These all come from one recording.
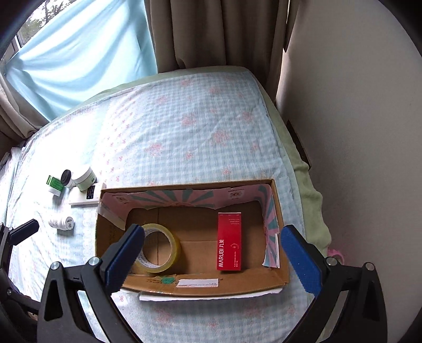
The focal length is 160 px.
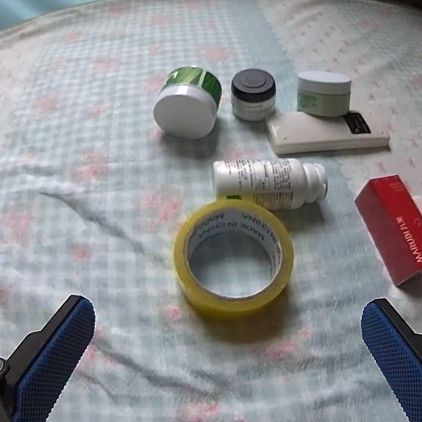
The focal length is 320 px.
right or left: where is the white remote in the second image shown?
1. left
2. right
2

